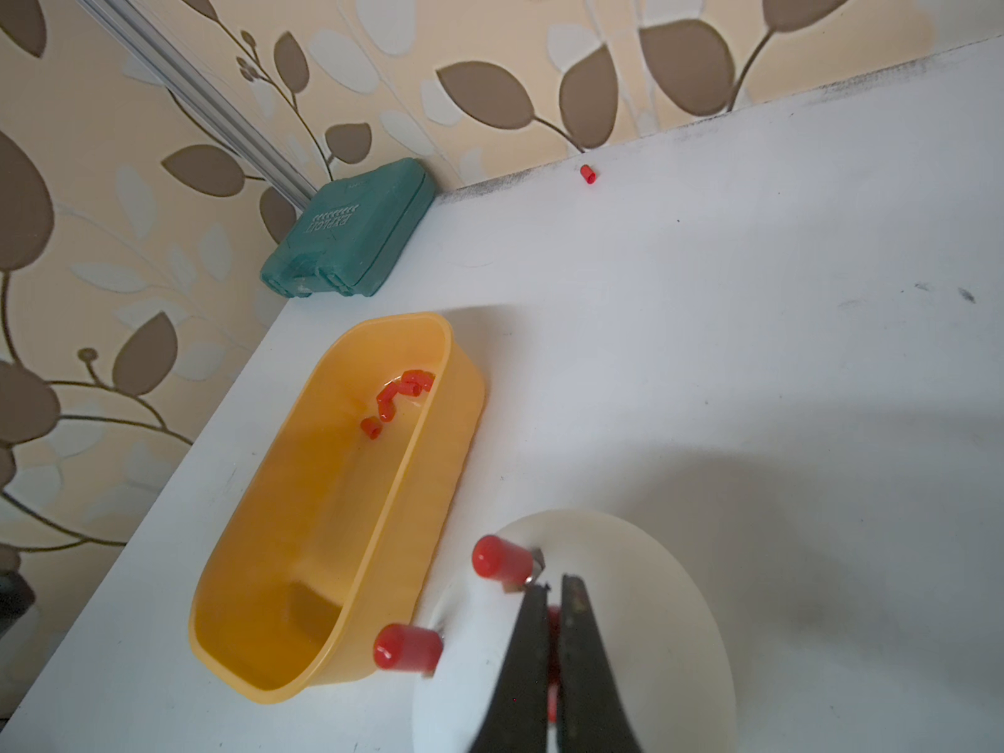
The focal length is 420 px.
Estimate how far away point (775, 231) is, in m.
0.303
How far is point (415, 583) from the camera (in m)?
0.277
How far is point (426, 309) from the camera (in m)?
0.470
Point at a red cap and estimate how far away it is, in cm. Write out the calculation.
Location: (409, 647)
Edges: (374, 645), (442, 651)
Size in the image = √((442 - 374)² + (651 - 645)²) = 68 px
Actual size ≈ 2.2 cm
Depth = focal length × actual size / size in the image = 420 × 2.2 / 68 = 13.6 cm
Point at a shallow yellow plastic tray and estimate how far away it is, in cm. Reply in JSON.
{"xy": [321, 555], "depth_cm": 35.4}
